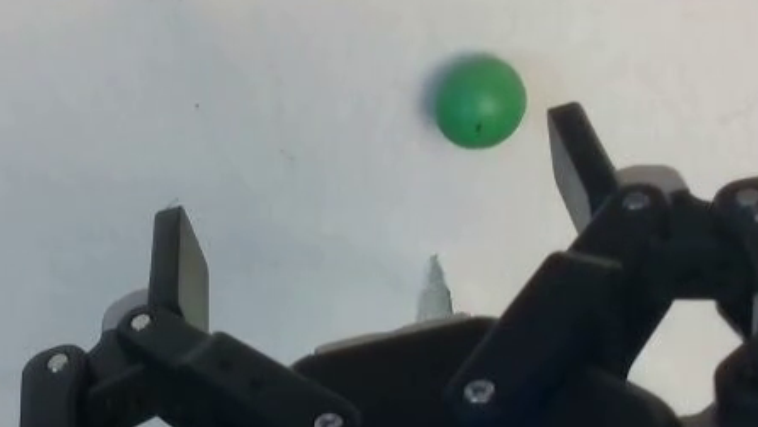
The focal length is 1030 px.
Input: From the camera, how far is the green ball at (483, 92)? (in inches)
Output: Approx. 19.0 inches.
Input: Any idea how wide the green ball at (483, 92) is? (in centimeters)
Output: Approx. 4.1 centimeters.
